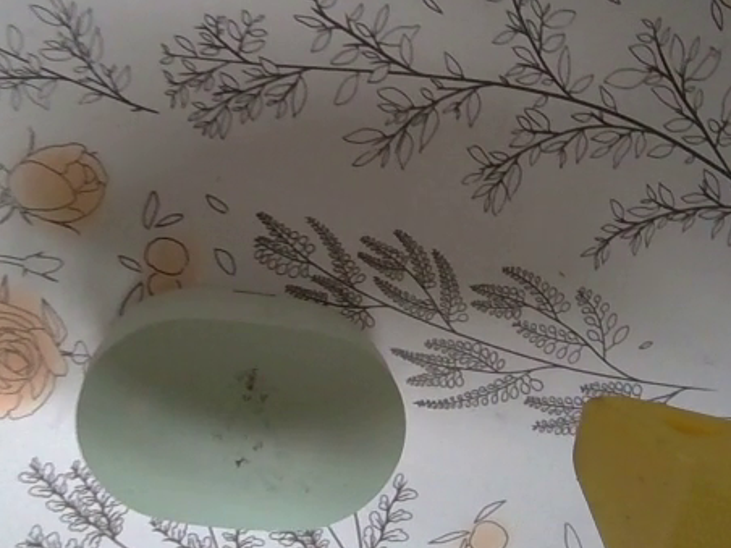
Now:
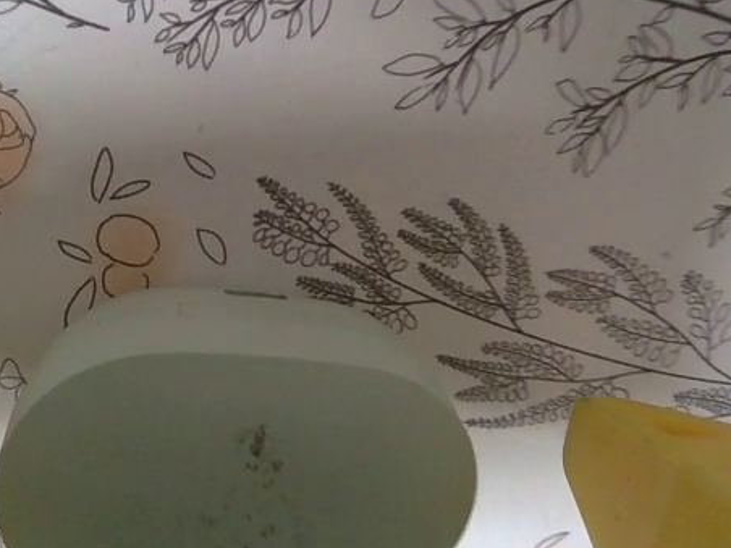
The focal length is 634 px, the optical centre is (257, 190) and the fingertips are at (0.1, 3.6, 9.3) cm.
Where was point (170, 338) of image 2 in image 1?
[195, 314]
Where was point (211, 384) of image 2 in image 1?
[221, 343]
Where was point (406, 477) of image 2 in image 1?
[357, 417]
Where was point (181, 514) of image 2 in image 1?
[198, 432]
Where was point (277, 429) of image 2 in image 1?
[264, 371]
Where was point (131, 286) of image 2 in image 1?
[168, 288]
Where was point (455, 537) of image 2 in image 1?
[393, 465]
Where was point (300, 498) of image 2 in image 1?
[282, 428]
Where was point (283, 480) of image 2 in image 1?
[268, 409]
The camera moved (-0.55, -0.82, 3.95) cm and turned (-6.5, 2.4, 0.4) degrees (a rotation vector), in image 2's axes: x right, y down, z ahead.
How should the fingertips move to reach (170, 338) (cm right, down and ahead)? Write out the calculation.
In image 1: (195, 314)
Lens distortion: small
Corrected for the turn = (195, 314) rotated by (6.5, -2.4, -0.4) degrees = (170, 242)
Shift in y = 242 - 338 = -96 px
Pixels from centre = 242 - 190 = 52 px
Depth = (focal length * move down - pixels from centre * move ahead) / shift = (634 * (-0.82) - 52 * 3.95) / (-96) = (-519.88 - 205.4) / (-96) = -725.28 / (-96) = 7.6 cm
Right of the camera = (x - centre x) * depth / focal length = (170 - 257) * 7.6 / 634 = -1.0 cm
Down from the camera = (y - centre y) * depth / focal length = (338 - 190) * 7.6 / 634 = 1.8 cm
Offset = (right, down, depth) - fingertips = (-1.0, 1.8, 7.6) - (0.1, 3.6, 9.3) = (-1.1, -1.8, -1.7) cm
If I closed now, would that point be between the fingertips? no
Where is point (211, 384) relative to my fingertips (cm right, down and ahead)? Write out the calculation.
In image 1: (221, 343)
Lens distortion: small
Corrected for the turn = (221, 343) rotated by (6.5, -2.4, -0.4) degrees = (196, 269)
Shift in y = 269 - 384 = -115 px
Pixels from centre = 269 - 190 = 79 px
Depth = (focal length * move down - pixels from centre * move ahead) / shift = (634 * (-0.82) - 79 * 3.95) / (-115) = (-519.88 - 312.05) / (-115) = -831.93 / (-115) = 7.2 cm
Right of the camera = (x - centre x) * depth / focal length = (211 - 257) * 7.2 / 634 = -0.5 cm
Down from the camera = (y - centre y) * depth / focal length = (384 - 190) * 7.2 / 634 = 2.2 cm
Offset = (right, down, depth) - fingertips = (-0.5, 2.2, 7.2) - (0.1, 3.6, 9.3) = (-0.6, -1.4, -2.1) cm
If I closed now, would that point be between the fingertips? no
